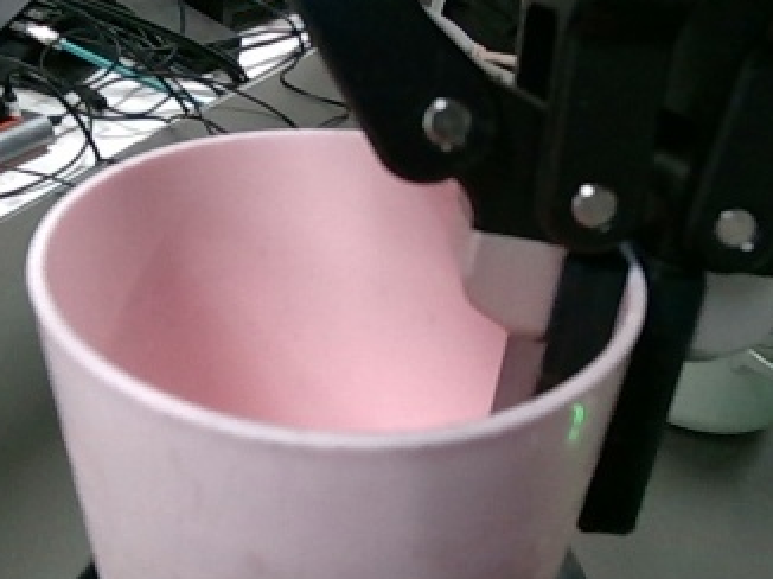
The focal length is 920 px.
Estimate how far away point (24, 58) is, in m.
0.956
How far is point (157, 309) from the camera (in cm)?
12.7
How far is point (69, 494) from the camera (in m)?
0.604
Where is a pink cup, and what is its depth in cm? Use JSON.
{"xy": [328, 539], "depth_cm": 8.4}
